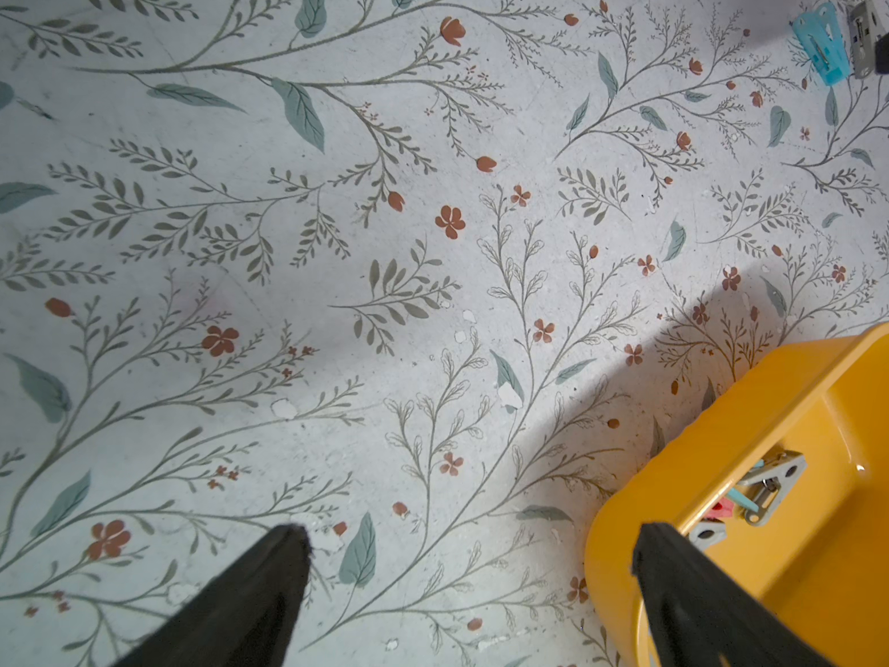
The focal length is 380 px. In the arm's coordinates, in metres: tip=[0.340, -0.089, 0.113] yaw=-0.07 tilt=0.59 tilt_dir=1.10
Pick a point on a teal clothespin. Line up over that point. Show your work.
Teal clothespin: at (815, 27)
Spot straight below the gripper: (437, 442)
Gap right in the picture ≈ 0.285 m
Gap up in the picture ≈ 0.274 m
Picture right, in the arm's axes = (cos(yaw), sin(yaw)) = (cos(-0.07), sin(-0.07)) = (0.998, -0.070)
Picture up, in the arm's axes = (-sin(yaw), cos(yaw)) = (0.070, 0.998)
Move = gap right · picture right + gap up · picture up = 0.285 · (0.998, -0.070) + 0.274 · (0.070, 0.998) = (0.304, 0.254) m
New position = tip + move = (0.340, -0.089) + (0.304, 0.254) = (0.644, 0.165) m
Distance to move = √(0.304² + 0.254²) = 0.396 m
Lined up before the move (within 0.02 m)? 0.396 ≥ 0.02, so no
